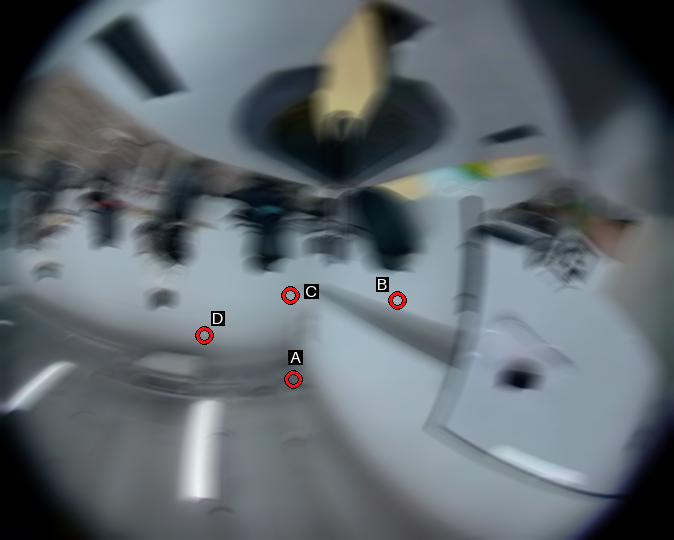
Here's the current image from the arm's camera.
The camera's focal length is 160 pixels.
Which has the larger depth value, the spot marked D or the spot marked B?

spot marked D

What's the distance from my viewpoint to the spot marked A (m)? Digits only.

2.37

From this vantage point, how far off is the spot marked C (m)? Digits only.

2.97

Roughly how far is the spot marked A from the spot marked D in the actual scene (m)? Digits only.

1.78

